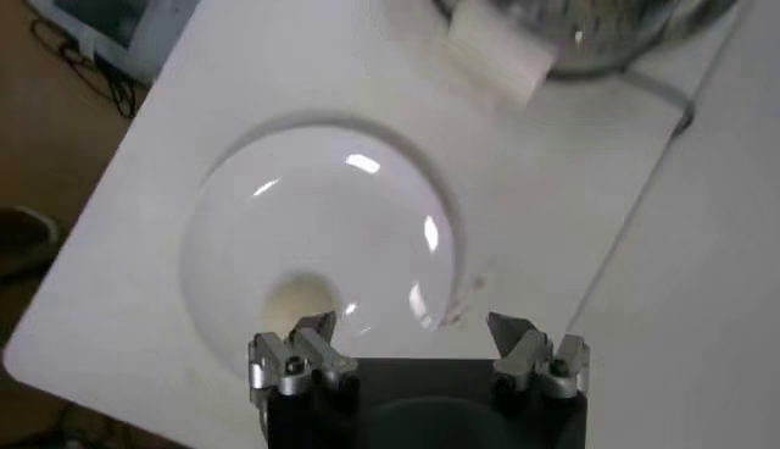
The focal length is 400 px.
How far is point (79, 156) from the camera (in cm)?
102.5
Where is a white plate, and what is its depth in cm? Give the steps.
Pixel: (321, 234)
Edge pixels: (180, 267), (449, 222)
Size in pixels = √((449 - 180)² + (267 - 222)²) = 273 px
Real size ≈ 31.6 cm
Depth = focal length · real size / size in pixels = 400 · 31.6 / 273 = 46.3 cm
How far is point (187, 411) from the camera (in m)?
0.475
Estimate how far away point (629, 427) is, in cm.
58.2
